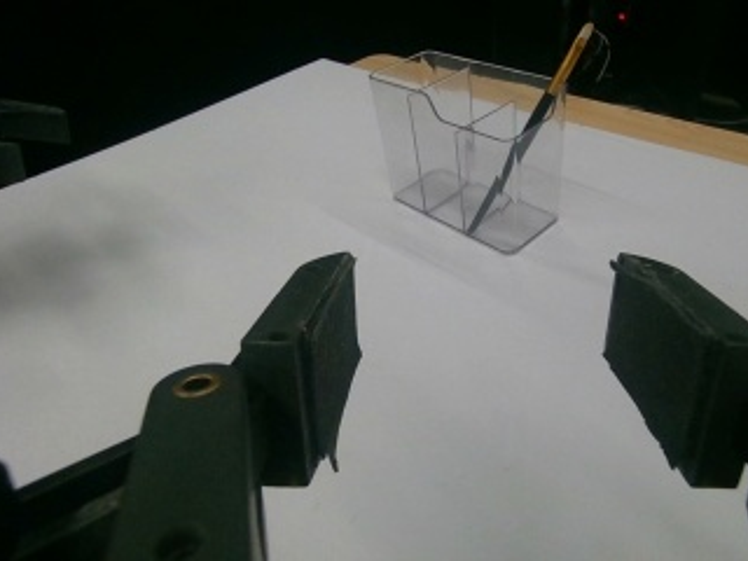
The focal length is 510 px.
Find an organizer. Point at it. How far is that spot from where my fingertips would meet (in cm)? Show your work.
Where the fingertips would meet: at (483, 309), depth ≈ 11.2 cm
Organizer: at (456, 104), depth ≈ 36.6 cm
Ahead = object depth - fingertip depth = 36.6 - 11.2 = 25.4 cm
Right of the fingertips ≈ 0.1 cm
Down from the fingertips ≈ -13.4 cm
Straight-line distance = √(ahead² + right² + down²) = √(25.4² + 0.1² + (-13.4)²) = 28.7 cm
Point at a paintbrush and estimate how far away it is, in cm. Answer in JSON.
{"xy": [538, 113], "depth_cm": 31.7}
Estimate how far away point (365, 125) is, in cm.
53.4
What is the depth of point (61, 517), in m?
0.062
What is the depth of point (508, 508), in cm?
22.3
